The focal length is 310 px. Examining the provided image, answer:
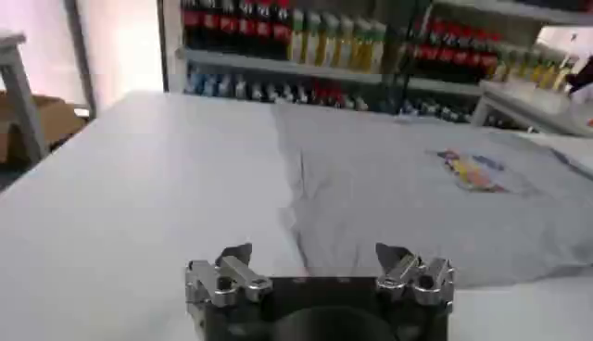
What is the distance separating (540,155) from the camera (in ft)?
2.039

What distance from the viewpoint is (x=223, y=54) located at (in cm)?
124.9

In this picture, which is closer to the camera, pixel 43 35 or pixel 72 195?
pixel 72 195

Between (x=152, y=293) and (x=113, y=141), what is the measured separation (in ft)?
0.912

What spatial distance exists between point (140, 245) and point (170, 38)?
3.722ft

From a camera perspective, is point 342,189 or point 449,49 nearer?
point 342,189

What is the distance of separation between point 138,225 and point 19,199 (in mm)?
126

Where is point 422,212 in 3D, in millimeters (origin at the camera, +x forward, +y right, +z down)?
(389, 160, 49)

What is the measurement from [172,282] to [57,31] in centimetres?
210.2

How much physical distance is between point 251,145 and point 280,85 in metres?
1.110

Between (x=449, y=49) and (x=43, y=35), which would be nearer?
(x=449, y=49)

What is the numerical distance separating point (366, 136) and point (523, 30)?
1756 mm

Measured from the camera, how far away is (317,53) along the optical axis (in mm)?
1317

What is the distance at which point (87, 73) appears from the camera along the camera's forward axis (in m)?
1.793

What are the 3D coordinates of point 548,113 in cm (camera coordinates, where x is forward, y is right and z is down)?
(99.6, 82.7, -20.0)

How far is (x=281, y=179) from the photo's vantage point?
1.338 ft

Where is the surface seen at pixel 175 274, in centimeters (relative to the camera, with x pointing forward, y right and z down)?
(25.7, -10.3, 8.5)

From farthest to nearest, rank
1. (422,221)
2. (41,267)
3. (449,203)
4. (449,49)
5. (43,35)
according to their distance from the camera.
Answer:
(43,35) > (449,49) > (449,203) > (422,221) > (41,267)

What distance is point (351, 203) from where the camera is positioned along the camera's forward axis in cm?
38.3

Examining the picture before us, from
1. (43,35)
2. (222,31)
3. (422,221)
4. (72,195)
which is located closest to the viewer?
(72,195)

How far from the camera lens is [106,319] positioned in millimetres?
216

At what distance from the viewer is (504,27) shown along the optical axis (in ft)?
5.460

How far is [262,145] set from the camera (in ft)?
1.592
